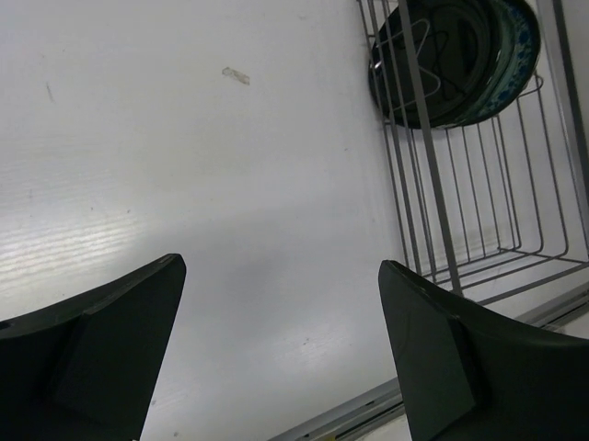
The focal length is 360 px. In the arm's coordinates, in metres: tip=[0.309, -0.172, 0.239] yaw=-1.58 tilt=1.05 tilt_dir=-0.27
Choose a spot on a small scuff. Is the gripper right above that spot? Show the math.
Small scuff: pixel (230, 73)
Spot straight below the gripper: (194, 263)
Offset right in the picture ≈ 0.028 m
Offset up in the picture ≈ 0.201 m
Picture right, in the arm's axes = (cos(yaw), sin(yaw)) = (cos(-1.58), sin(-1.58)) = (-0.009, -1.000)
Picture up, in the arm's axes = (-sin(yaw), cos(yaw)) = (1.000, -0.009)
Move = offset right × picture right + offset up × picture up = 0.028 × (-0.009, -1.000) + 0.201 × (1.000, -0.009) = (0.201, -0.030) m
Target = tip + move = (0.309, -0.172) + (0.201, -0.030) = (0.510, -0.202) m
Distance to move = √(0.201² + (-0.030)²) = 0.203 m
Lined up (within 0.02 m)? 0.203 ≥ 0.02, so no
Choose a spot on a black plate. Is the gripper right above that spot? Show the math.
Black plate: pixel (461, 40)
Spot straight below the gripper: (194, 263)
Offset right in the picture ≈ 0.240 m
Offset up in the picture ≈ 0.231 m
Picture right, in the arm's axes = (cos(yaw), sin(yaw)) = (cos(-1.58), sin(-1.58)) = (-0.009, -1.000)
Picture up, in the arm's axes = (-sin(yaw), cos(yaw)) = (1.000, -0.009)
Move = offset right × picture right + offset up × picture up = 0.240 × (-0.009, -1.000) + 0.231 × (1.000, -0.009) = (0.229, -0.242) m
Target = tip + move = (0.309, -0.172) + (0.229, -0.242) = (0.538, -0.414) m
Distance to move = √(0.229² + (-0.242)²) = 0.333 m
Lined up (within 0.02 m)? 0.333 ≥ 0.02, so no
